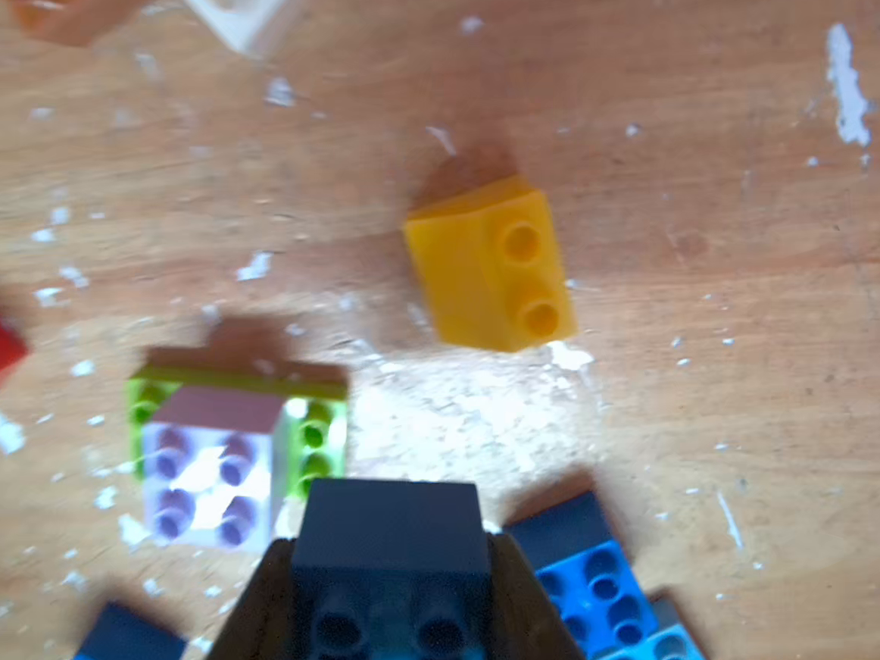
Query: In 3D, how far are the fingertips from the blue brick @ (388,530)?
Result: 20 millimetres
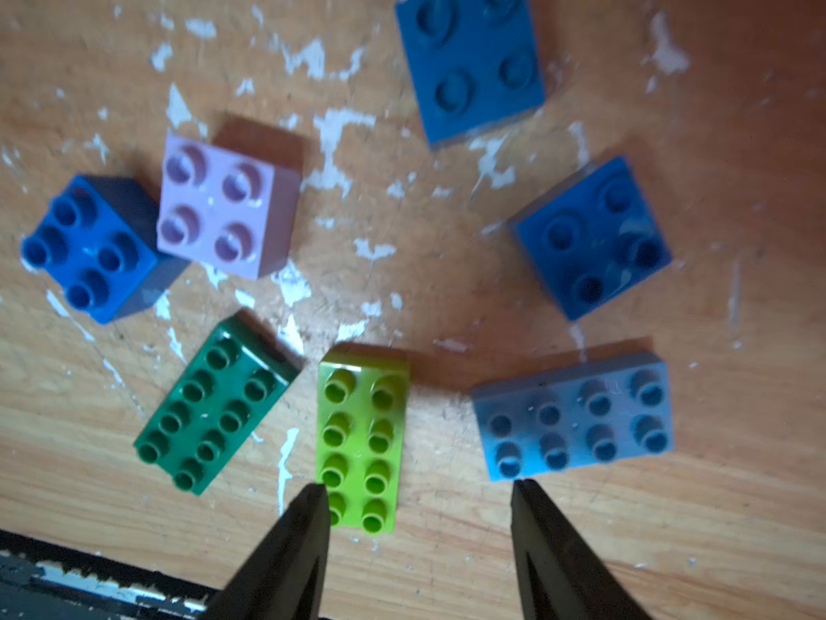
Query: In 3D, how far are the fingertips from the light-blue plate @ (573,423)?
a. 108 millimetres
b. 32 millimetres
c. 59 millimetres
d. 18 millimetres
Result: c. 59 millimetres
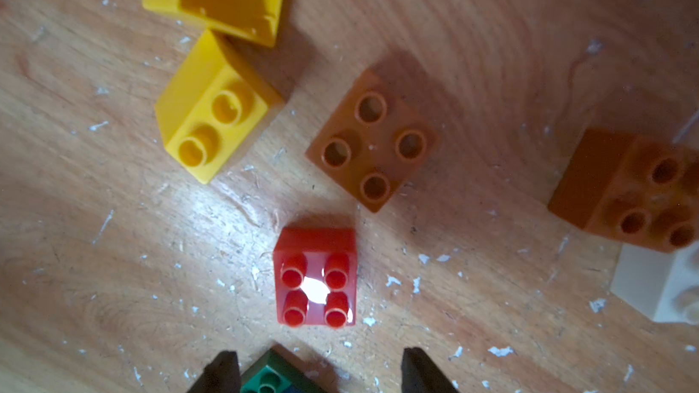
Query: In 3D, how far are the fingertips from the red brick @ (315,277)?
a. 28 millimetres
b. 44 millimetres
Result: a. 28 millimetres
